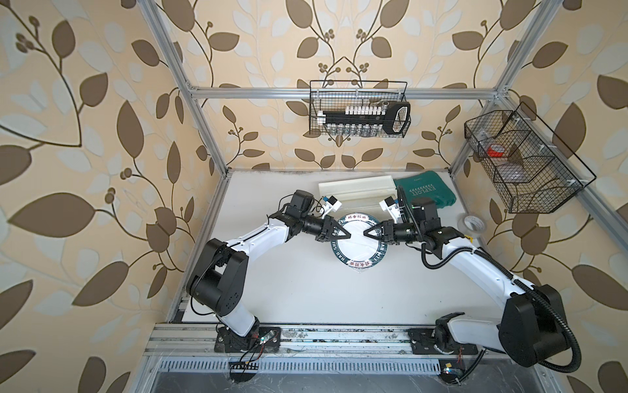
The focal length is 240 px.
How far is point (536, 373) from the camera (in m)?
0.704
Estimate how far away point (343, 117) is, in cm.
83.7
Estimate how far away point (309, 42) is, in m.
0.812
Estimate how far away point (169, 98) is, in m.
0.863
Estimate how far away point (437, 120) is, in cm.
104.7
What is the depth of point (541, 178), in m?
0.719
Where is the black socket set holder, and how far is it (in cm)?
(393, 118), 85.6 cm
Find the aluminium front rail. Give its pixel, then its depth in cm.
(161, 341), 76.7 cm
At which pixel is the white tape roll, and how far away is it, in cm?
(470, 224), 102.4 cm
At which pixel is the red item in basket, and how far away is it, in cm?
(497, 150), 82.4 cm
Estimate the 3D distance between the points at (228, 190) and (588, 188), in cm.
126.8
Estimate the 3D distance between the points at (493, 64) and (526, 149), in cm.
33.4
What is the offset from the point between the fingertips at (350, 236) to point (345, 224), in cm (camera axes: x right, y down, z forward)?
-1.3, -3.9, 1.1
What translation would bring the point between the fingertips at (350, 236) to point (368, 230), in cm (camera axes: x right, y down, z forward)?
5.8, -2.4, -1.2
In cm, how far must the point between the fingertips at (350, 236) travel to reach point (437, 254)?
26.3
